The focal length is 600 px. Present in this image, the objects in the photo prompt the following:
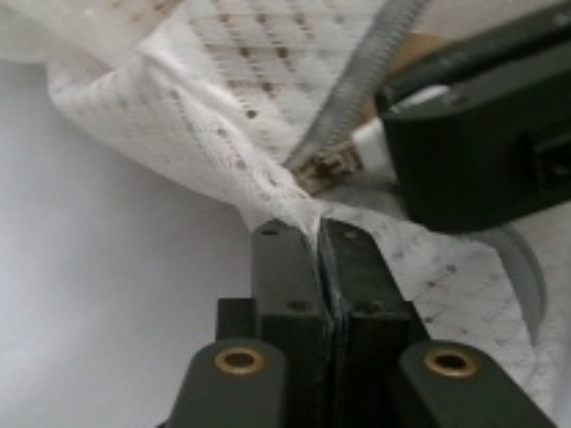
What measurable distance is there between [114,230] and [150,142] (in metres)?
0.041

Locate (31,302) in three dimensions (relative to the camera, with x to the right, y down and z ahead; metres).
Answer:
(-0.066, 0.023, 0.151)

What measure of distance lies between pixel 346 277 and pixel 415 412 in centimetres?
2.5

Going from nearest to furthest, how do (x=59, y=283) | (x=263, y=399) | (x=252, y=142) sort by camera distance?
(x=263, y=399) < (x=252, y=142) < (x=59, y=283)

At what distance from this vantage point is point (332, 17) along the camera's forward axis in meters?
0.123

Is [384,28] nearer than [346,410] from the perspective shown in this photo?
No

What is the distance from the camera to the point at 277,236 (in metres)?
0.104

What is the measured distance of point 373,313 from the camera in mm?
78

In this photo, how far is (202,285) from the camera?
163 mm

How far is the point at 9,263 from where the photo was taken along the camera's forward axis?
158 millimetres

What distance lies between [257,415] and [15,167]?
149 millimetres

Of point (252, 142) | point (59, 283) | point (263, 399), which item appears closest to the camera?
point (263, 399)

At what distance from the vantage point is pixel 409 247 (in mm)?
113

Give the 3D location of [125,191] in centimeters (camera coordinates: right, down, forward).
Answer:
(-4.9, -0.7, 18.1)

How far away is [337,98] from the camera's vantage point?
0.375 ft

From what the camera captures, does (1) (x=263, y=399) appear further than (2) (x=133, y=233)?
No

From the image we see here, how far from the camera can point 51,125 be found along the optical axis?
19.6 cm

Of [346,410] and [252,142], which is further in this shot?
[252,142]

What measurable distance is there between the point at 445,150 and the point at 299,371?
40mm

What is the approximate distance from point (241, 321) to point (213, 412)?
0.026 metres

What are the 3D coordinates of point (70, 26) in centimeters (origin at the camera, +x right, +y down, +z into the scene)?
(-6.3, -5.4, 17.4)

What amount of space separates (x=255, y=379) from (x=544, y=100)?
0.058 metres

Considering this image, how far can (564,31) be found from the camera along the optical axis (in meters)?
0.099
